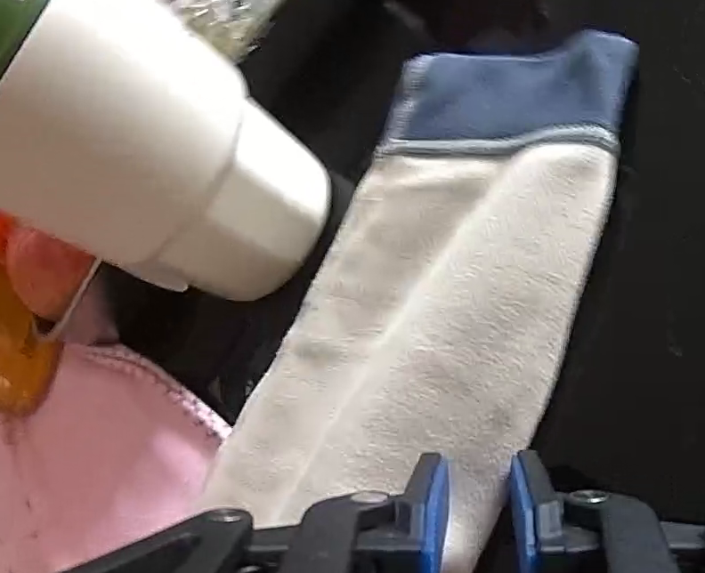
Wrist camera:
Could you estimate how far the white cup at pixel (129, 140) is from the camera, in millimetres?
Around 184 mm

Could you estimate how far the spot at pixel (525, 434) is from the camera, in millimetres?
Around 151 mm

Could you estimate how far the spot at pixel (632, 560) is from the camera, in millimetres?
Around 71 mm

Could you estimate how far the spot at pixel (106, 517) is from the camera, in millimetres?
Around 267 mm

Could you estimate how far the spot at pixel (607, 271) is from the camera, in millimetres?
Around 164 mm

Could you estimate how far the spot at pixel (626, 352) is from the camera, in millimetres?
Around 152 mm

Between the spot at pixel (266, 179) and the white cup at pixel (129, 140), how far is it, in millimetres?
Around 52 mm

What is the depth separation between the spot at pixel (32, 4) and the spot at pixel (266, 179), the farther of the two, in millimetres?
Around 70 mm

